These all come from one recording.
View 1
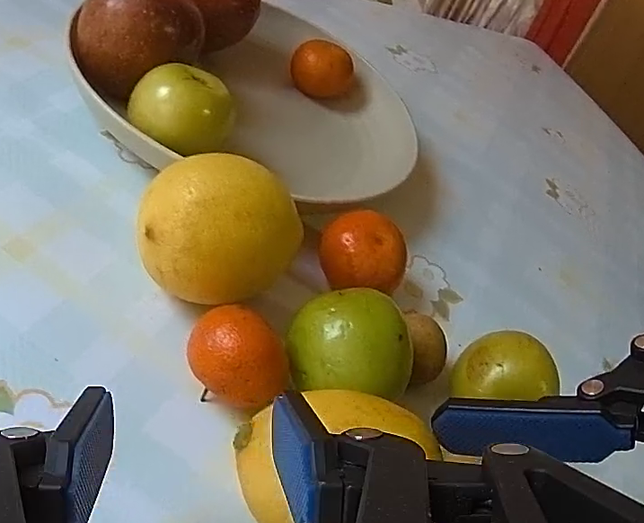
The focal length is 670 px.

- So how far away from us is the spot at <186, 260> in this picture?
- 21.2 cm
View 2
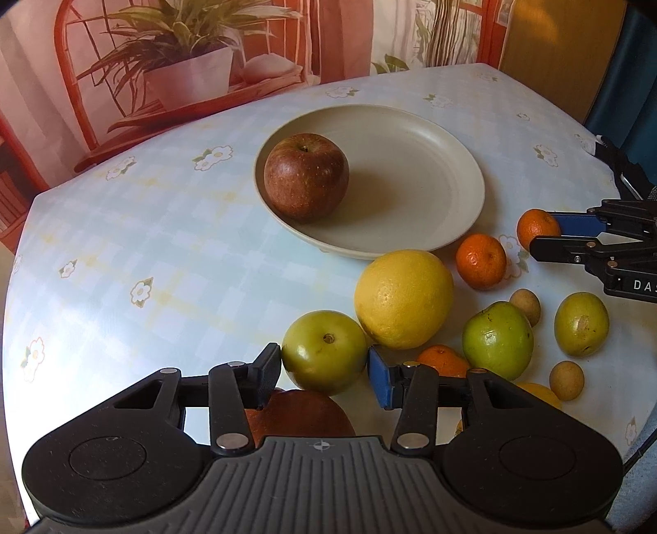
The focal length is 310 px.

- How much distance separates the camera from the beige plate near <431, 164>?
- 24.9 cm
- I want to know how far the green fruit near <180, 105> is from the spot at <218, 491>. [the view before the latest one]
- 14.7 cm
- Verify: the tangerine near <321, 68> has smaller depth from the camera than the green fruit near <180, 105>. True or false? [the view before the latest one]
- false
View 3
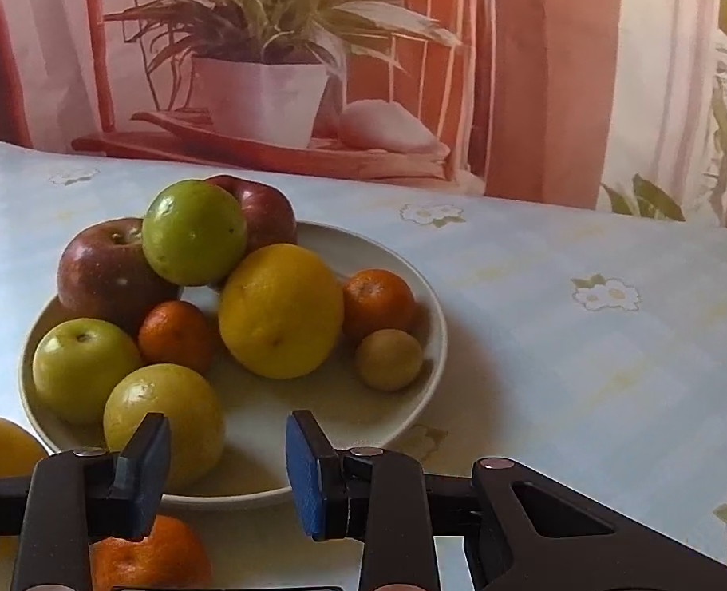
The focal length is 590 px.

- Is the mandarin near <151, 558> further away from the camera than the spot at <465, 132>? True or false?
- false
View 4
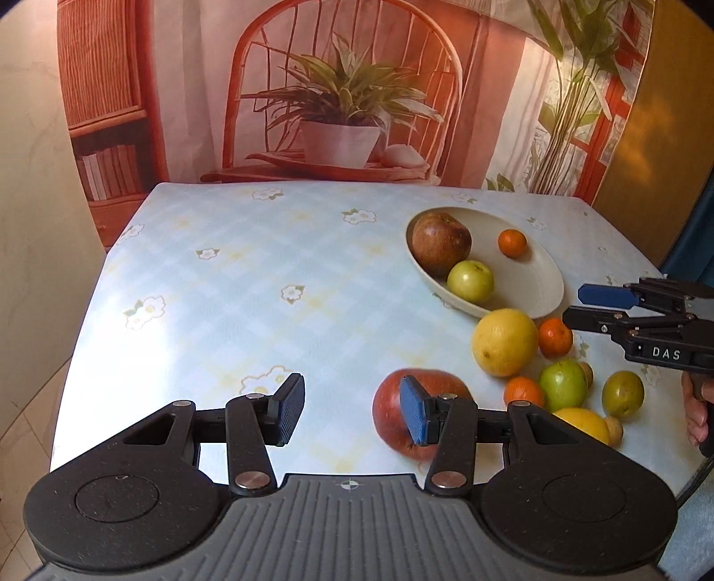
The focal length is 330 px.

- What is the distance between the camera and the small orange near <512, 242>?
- 35.0 cm
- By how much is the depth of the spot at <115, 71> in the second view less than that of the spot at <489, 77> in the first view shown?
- 25.9 cm
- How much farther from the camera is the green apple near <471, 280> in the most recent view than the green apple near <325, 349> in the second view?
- 14.1 cm
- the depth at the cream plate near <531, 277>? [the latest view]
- 34.1 cm
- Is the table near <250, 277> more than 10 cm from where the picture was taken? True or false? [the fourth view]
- true
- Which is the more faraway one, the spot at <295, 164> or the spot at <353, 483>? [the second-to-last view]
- the spot at <295, 164>
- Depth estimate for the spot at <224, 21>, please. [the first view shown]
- 32.1 cm
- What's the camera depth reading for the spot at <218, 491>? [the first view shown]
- 19.7 cm
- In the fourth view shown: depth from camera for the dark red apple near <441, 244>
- 29.0 cm
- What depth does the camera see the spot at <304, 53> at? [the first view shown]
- 35.8 cm
